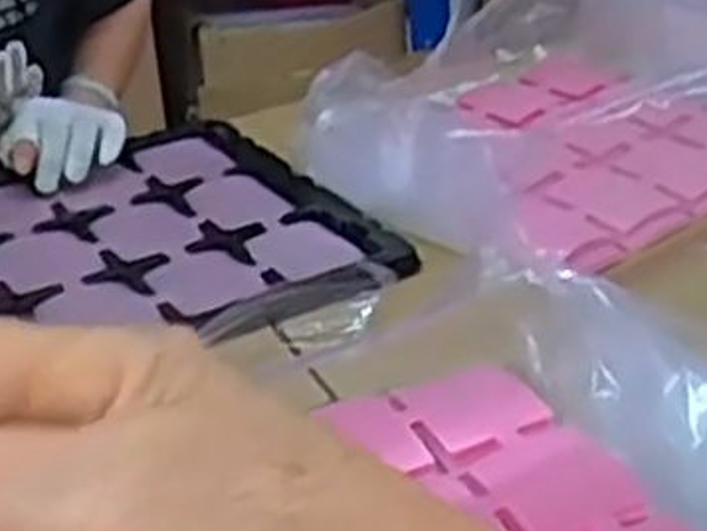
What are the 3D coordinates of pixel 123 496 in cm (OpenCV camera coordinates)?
(-3.8, 3.8, 22.7)

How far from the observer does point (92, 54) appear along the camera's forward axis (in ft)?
3.77

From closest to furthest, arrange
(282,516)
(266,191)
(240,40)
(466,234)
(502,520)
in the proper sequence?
(282,516) → (502,520) → (466,234) → (266,191) → (240,40)

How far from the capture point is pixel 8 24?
103.5cm

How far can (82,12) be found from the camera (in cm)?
111.0

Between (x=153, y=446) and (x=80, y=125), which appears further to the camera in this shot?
(x=80, y=125)

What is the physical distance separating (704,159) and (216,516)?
2.570 ft

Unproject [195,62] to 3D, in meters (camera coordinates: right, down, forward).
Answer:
(-0.221, -0.286, 1.911)

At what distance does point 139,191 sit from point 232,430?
795 millimetres

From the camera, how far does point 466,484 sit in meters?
0.72

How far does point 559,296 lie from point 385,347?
119mm

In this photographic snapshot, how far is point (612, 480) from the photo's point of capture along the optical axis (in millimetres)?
685

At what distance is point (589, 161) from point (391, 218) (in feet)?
0.51

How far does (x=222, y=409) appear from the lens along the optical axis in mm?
245

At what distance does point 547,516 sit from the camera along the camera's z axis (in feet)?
2.24

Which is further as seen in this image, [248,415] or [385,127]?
[385,127]

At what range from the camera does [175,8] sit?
6.205 feet

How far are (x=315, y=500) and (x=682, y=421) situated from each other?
0.49 m

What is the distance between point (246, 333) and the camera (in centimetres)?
87.7

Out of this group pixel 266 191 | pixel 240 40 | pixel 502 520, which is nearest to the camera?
pixel 502 520

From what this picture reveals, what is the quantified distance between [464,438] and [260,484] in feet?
1.72

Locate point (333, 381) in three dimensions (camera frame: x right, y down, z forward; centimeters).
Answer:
(-1.2, 7.2, 83.3)

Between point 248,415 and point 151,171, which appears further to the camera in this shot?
point 151,171
